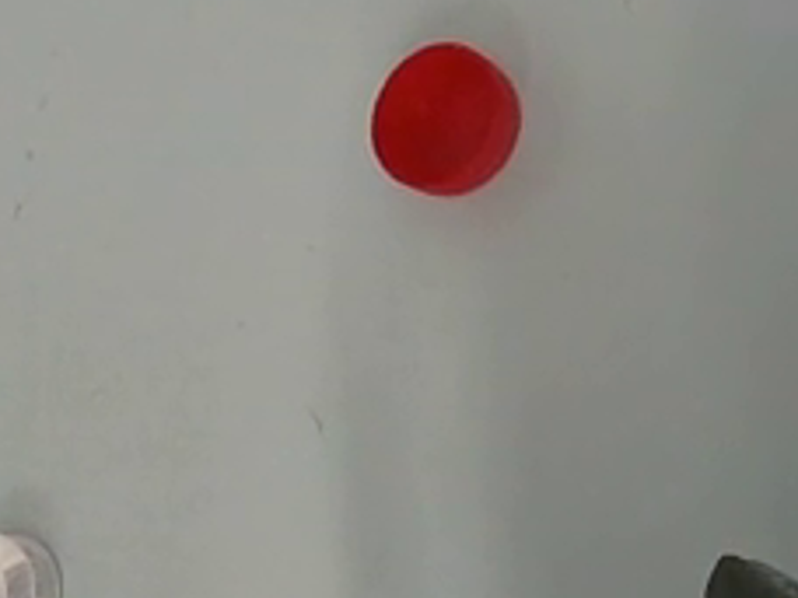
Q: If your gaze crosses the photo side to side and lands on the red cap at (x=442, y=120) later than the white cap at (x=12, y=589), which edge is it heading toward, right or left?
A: right
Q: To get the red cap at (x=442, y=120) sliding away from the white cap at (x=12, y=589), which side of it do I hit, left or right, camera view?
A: left
